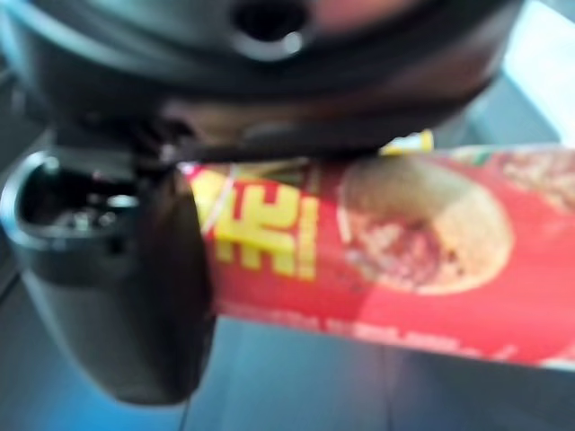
**Question:** How far away does pixel (557, 269) sit from the point where this was shot? A rough figure will do.
**Answer:** 7 centimetres

**Question:** If I'm looking through this camera, how far away is pixel (310, 329)? A rough figure will do.
**Answer:** 8 centimetres

**Question:** What depth would a depth sensor at the camera report for pixel (507, 247)? A rough figure will do.
**Answer:** 7 centimetres

**Question:** Work out how far pixel (447, 348) is from the camera's viewpoint. A rough figure will do.
**Answer:** 8 centimetres

**Question:** How far away does pixel (212, 232) sit from the point where this was shot? A rough figure will do.
**Answer:** 7 centimetres

**Question:** What depth would a depth sensor at the camera report for pixel (509, 159)? A rough figure will do.
**Answer:** 7 centimetres

